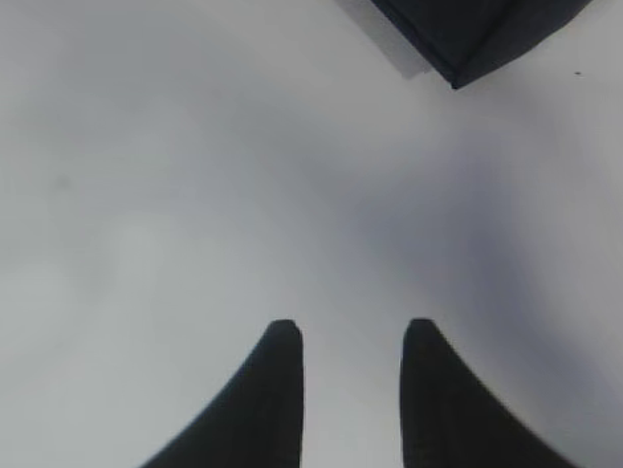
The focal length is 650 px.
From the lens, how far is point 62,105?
1.031 ft

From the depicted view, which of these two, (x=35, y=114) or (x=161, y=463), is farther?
(x=35, y=114)

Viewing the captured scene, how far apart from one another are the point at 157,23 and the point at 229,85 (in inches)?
1.91

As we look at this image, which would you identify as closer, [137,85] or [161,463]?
[161,463]

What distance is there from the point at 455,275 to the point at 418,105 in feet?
0.27

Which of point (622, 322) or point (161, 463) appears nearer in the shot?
point (161, 463)

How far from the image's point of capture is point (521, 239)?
0.30 metres

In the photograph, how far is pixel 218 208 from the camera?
0.30 m

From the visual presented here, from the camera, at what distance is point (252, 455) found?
0.08 metres

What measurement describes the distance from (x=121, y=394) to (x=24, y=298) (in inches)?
2.42

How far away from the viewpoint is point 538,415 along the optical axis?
0.29 meters

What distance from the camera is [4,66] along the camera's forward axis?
0.32m

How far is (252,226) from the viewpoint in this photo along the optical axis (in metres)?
0.30

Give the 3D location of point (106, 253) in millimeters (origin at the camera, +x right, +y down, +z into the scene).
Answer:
(-93, 9, 303)

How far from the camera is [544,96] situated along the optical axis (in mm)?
306

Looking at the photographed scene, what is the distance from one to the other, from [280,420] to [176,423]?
216 millimetres

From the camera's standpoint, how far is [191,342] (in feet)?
0.97

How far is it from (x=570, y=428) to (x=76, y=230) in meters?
0.24

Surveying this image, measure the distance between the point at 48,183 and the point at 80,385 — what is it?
93mm

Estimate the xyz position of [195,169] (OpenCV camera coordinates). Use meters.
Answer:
(-0.054, -0.031, 0.307)

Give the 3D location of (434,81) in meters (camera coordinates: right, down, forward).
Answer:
(0.059, -0.073, 0.309)
